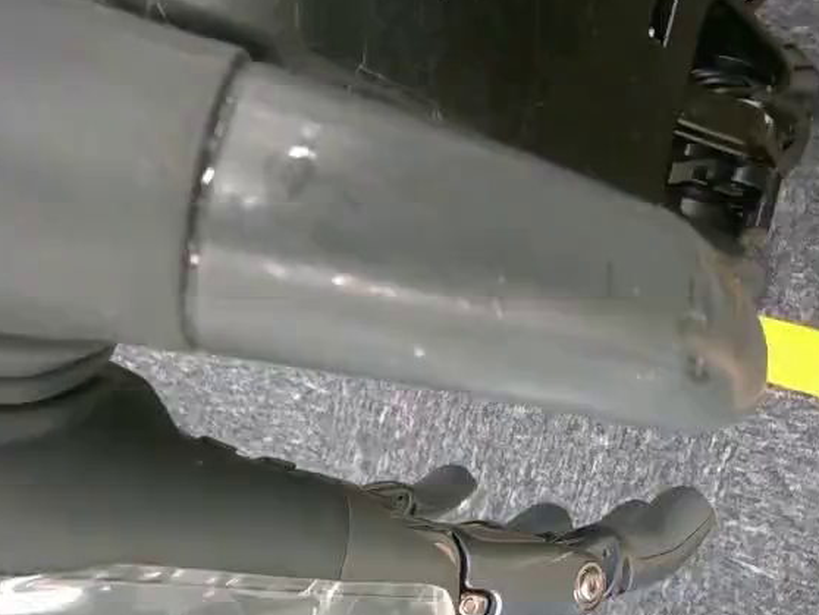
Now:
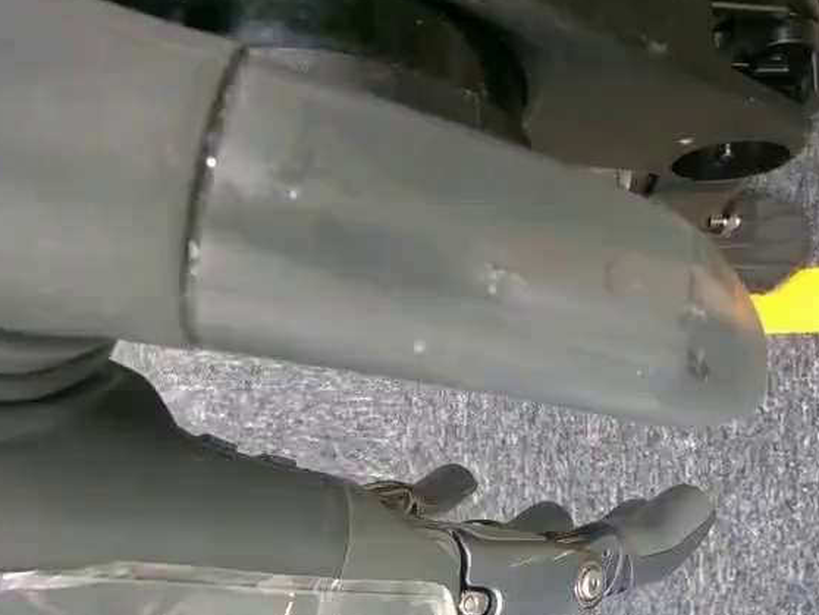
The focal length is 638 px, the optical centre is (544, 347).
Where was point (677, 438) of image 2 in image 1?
[591, 433]
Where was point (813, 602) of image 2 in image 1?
[669, 610]
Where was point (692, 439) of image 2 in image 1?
[607, 438]
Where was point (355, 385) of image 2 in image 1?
hidden
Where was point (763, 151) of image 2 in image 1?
hidden
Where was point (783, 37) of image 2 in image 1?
[735, 175]
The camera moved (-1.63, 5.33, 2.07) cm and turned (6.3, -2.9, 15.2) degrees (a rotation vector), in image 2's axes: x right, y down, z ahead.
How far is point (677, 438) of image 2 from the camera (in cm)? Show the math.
In image 1: (591, 433)
Lens distortion: small
Corrected for the turn = (591, 433) rotated by (-6.3, 2.9, -15.2) degrees = (655, 485)
Parallax in y = 485 − 438 = 47 px
Pixels from centre = 485 − 347 = 138 px
Depth = (focal length × move down − pixels from centre × move ahead) ÷ parallax = (638 × 5.33 − 138 × 2.07) ÷ 47 = (3400.54 − 285.66) ÷ 47 = 3114.88 ÷ 47 = 66.3 cm
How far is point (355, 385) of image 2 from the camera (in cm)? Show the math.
In image 1: hidden, so can't triangulate
Estimated depth ≈ 81.8 cm
